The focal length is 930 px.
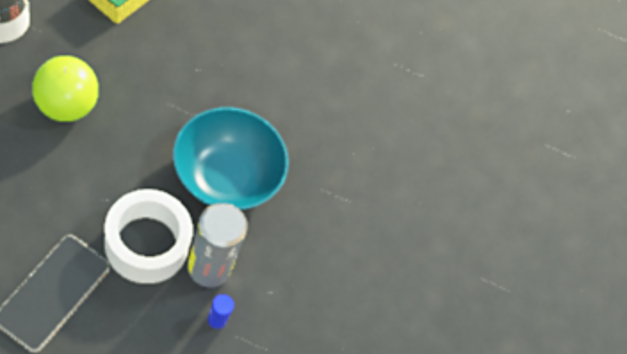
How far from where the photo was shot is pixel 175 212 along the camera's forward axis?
1114 mm

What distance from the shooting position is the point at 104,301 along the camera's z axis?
1.091 metres

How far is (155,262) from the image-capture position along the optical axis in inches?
42.44

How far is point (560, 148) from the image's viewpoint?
4.410 feet

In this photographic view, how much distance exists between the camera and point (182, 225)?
110.8 centimetres

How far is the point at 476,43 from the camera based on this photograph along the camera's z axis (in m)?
1.400

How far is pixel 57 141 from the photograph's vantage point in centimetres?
117.6

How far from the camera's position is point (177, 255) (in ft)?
3.571
